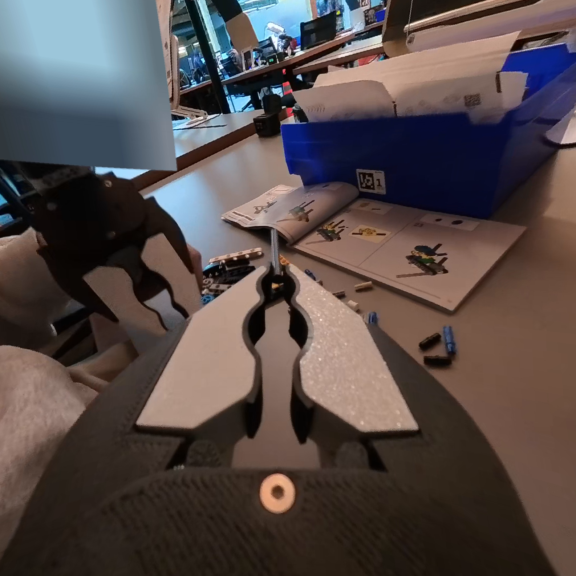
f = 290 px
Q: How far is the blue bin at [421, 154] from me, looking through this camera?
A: Roughly 0.297 m from the viewpoint.
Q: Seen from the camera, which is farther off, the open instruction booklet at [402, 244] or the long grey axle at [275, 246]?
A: The open instruction booklet.
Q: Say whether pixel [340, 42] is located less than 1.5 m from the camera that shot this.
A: nope
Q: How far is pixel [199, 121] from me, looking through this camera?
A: I'd say 1.308 m.
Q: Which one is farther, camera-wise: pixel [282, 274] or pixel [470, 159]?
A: That's pixel [470, 159].
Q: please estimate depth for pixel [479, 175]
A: It's roughly 0.273 m from the lens.
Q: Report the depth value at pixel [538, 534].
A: I'd say 0.127 m.
